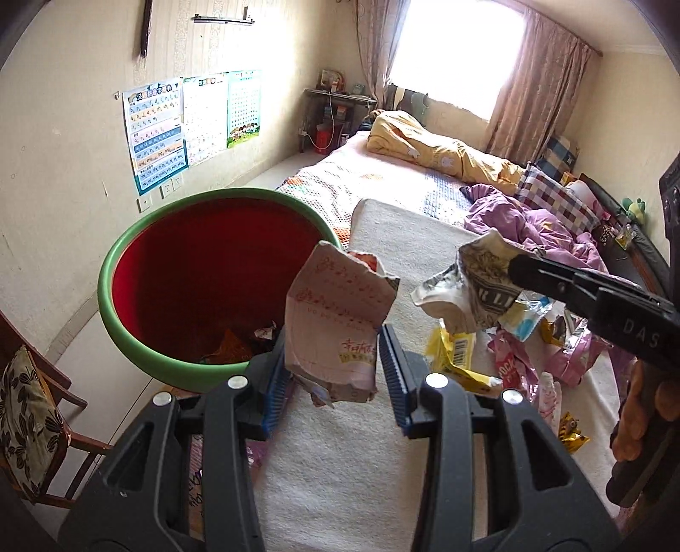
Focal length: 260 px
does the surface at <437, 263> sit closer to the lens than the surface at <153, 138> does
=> Yep.
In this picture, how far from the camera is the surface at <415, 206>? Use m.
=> 1.189
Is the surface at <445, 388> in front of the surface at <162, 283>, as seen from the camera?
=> Yep.
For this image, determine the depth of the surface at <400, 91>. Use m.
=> 2.256
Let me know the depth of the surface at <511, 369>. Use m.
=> 0.222
